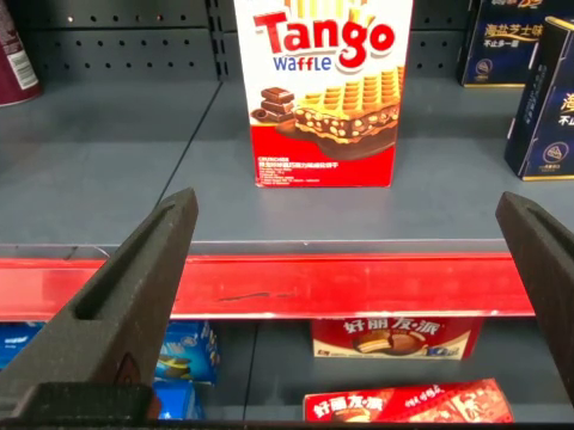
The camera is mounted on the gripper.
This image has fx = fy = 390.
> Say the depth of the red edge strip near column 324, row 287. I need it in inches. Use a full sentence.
The red edge strip near column 324, row 287 appears at a camera distance of 9.1in.
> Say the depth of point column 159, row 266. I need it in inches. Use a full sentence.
Point column 159, row 266 appears at a camera distance of 3.8in.
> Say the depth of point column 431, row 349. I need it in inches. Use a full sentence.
Point column 431, row 349 appears at a camera distance of 22.5in.
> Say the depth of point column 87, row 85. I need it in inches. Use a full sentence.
Point column 87, row 85 appears at a camera distance of 18.9in.
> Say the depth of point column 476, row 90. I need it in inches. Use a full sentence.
Point column 476, row 90 appears at a camera distance of 16.0in.
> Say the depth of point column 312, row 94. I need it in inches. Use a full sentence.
Point column 312, row 94 appears at a camera distance of 9.3in.
